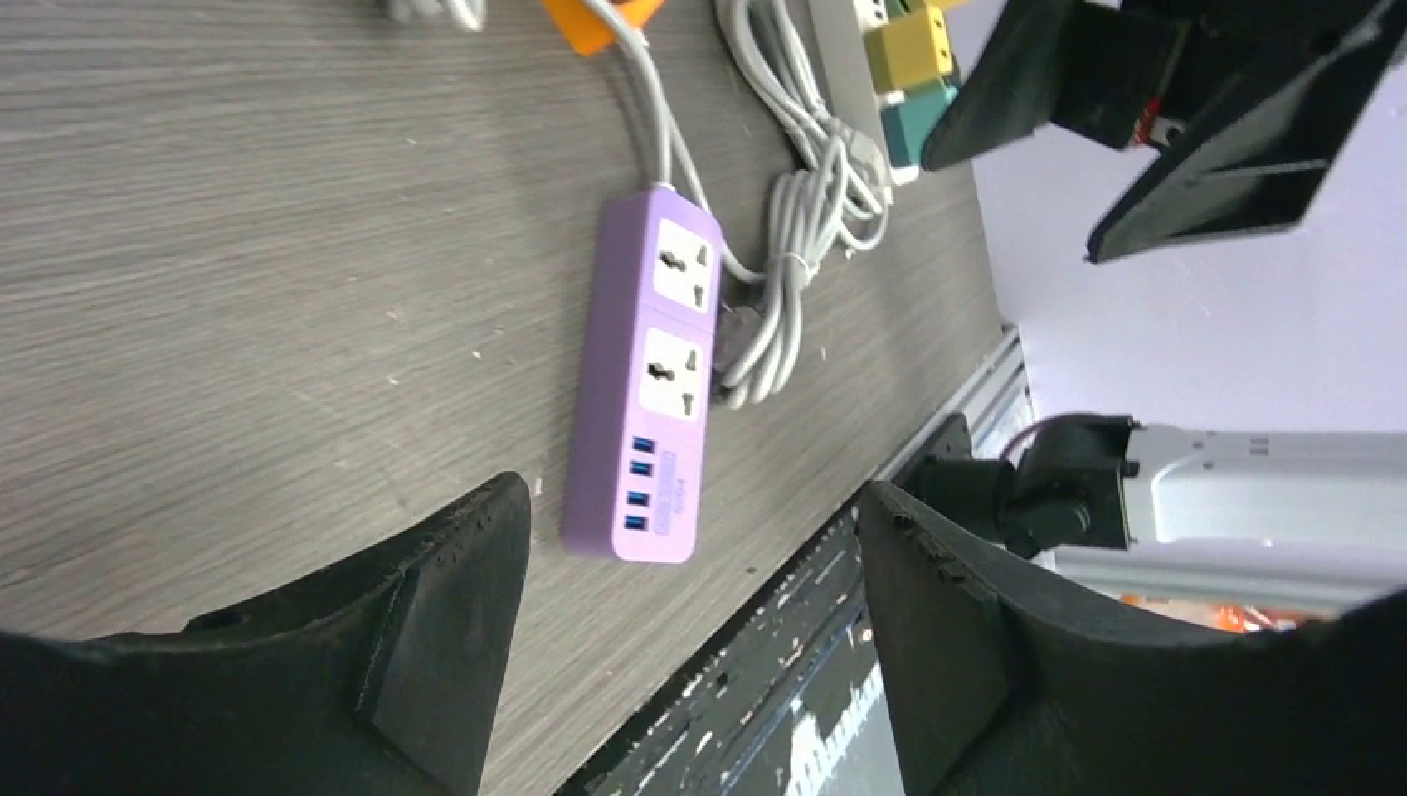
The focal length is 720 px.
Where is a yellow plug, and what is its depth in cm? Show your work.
Position in the image: (906, 45)
Endpoints: (867, 58), (947, 41)
Span in pixels = sqrt((947 - 867)^2 + (58 - 41)^2) = 82 px
Real span ≈ 4.9 cm
Distance = focal length * real span / span in pixels = 720 * 4.9 / 82 = 43.0 cm
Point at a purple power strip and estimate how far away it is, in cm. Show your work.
Position in the image: (647, 360)
Endpoints: (626, 559), (663, 190)
Span in pixels = sqrt((663 - 626)^2 + (559 - 190)^2) = 371 px
Real span ≈ 15.5 cm
Distance = focal length * real span / span in pixels = 720 * 15.5 / 371 = 30.1 cm
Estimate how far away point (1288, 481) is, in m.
0.387
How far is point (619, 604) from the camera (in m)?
0.315
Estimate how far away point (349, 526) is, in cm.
22.9
